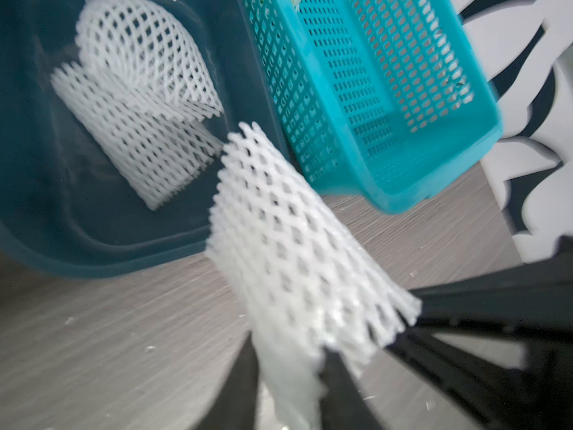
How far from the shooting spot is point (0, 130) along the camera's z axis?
0.13 m

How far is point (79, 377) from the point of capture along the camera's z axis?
0.15 metres

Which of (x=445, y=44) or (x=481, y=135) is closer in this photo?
(x=481, y=135)

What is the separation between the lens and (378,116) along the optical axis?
341 mm

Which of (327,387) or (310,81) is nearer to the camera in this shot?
(327,387)

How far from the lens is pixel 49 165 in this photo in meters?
0.16

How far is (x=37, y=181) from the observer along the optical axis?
15.0 cm

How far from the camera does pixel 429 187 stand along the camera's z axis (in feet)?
0.63

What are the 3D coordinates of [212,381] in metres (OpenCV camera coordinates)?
(-0.057, 0.121, 0.190)

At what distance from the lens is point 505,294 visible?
0.259ft

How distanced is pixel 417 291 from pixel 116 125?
0.663 ft

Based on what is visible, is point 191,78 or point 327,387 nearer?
point 327,387

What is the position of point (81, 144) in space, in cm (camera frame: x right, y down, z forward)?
(-15.1, -4.9, 17.3)

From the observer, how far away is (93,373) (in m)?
0.16

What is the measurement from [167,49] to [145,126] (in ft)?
0.17

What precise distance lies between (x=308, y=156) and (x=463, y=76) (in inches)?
9.27

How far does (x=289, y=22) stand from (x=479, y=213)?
1.482 feet
